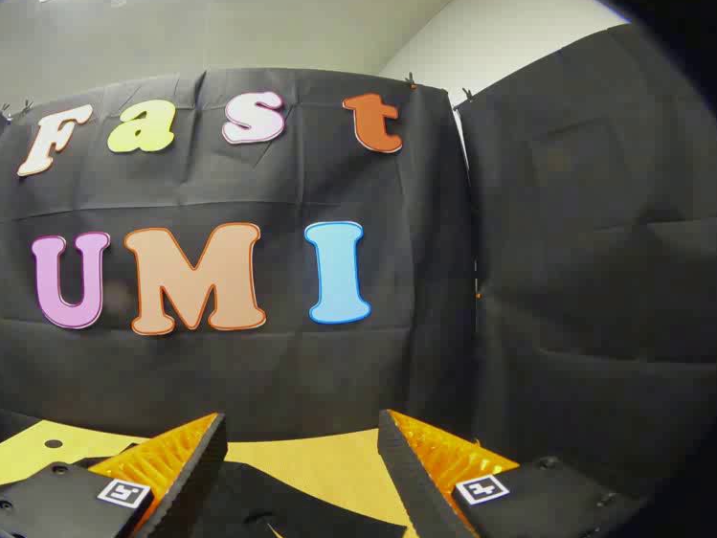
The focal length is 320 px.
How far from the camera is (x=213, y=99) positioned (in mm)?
893

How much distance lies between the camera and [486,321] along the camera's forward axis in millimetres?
981

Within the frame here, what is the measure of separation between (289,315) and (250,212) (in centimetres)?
34.2

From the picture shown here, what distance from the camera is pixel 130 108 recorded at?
2.617 ft

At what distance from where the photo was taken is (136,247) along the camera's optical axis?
2.322 ft

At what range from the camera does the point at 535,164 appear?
827mm

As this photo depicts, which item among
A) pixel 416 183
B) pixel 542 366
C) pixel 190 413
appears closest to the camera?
pixel 190 413

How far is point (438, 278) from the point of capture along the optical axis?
94.5 centimetres

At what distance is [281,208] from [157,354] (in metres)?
0.570

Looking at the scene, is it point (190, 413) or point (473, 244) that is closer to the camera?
point (190, 413)

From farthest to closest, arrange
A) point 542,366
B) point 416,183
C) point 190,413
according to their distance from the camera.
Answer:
point 416,183 → point 542,366 → point 190,413

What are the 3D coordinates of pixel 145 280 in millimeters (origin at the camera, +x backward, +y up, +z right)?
(-699, -23, -560)

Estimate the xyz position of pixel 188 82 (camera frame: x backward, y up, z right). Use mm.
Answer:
(-900, 860, -598)

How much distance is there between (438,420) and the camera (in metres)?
0.860

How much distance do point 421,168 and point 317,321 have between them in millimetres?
655

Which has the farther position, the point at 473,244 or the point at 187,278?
the point at 473,244

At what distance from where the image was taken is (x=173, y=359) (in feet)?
2.218

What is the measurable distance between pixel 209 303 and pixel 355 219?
1.598 feet

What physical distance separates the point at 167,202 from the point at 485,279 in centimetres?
103.1

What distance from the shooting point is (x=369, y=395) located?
79.0 centimetres

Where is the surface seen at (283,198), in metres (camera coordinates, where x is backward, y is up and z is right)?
(-0.861, 0.231, -0.203)

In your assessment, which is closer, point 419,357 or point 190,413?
point 190,413

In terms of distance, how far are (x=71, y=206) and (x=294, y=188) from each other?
2.408ft
